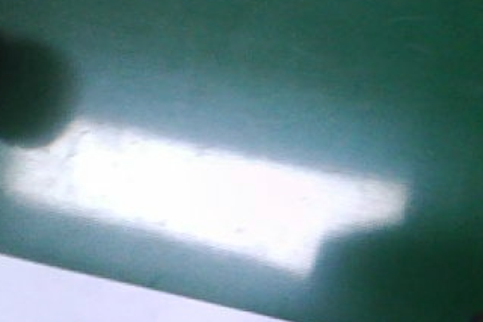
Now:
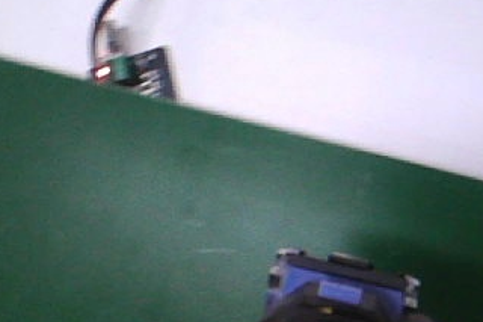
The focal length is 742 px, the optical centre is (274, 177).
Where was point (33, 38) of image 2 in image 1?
out of view
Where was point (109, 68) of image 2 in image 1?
out of view
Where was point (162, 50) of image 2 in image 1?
out of view
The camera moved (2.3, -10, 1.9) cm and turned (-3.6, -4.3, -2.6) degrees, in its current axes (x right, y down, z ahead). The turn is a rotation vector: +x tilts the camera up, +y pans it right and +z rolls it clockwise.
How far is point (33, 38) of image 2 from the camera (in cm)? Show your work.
Match in image 1: out of view, so can't triangulate
Depth by eye ≈ 32.6 cm
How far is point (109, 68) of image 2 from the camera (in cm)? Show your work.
Match in image 1: out of view, so can't triangulate
Depth by eye ≈ 30.6 cm
